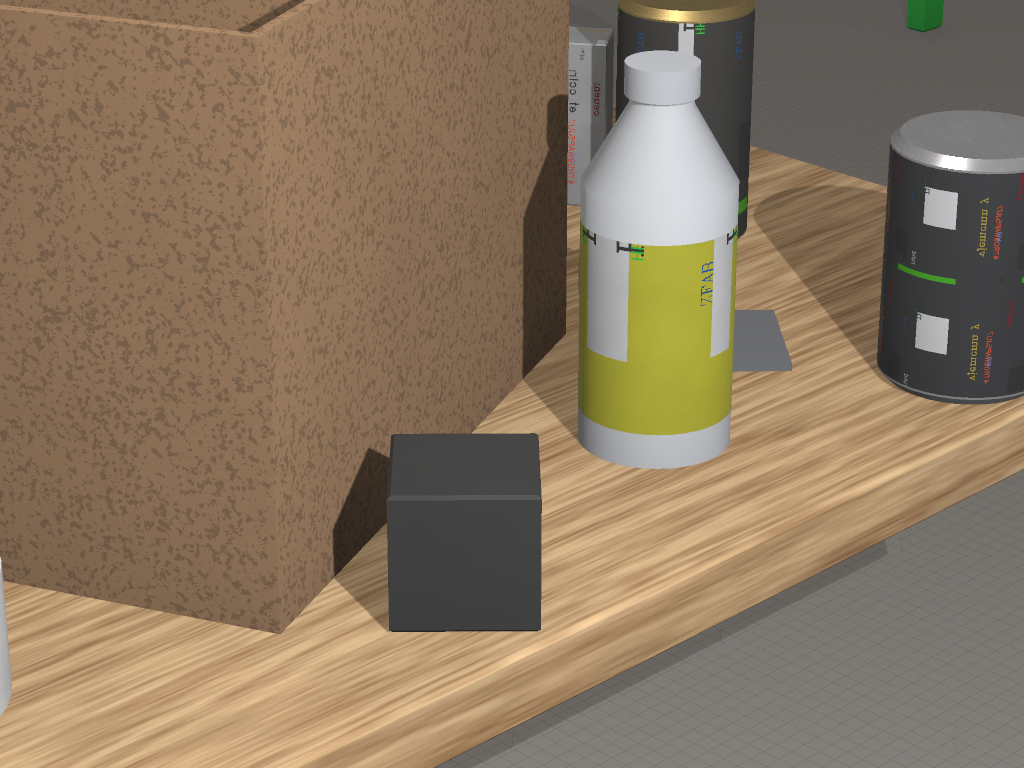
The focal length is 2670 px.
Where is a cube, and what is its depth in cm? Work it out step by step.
Pixel: (464, 532)
Edge pixels: (463, 434), (463, 631)
Size in the image = 631 − 434 = 197 px
Physical size ≈ 7.3 cm
Depth = focal length × physical size / size in the image = 2670 × 7.3 / 197 = 98.9 cm
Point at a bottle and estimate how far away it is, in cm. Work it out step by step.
Pixel: (657, 276)
Edge pixels: (655, 468), (661, 51)
Size in the image = √((661 − 655)² + (468 − 51)²) = 417 px
Physical size ≈ 16.7 cm
Depth = focal length × physical size / size in the image = 2670 × 16.7 / 417 = 106.9 cm
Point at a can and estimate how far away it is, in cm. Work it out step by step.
Pixel: (955, 258)
Edge pixels: (950, 111), (950, 402)
Size in the image = 402 − 111 = 291 px
Physical size ≈ 12.5 cm
Depth = focal length × physical size / size in the image = 2670 × 12.5 / 291 = 114.7 cm
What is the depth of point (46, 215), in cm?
92.0
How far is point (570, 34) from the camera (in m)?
1.345
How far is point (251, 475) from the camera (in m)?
0.930
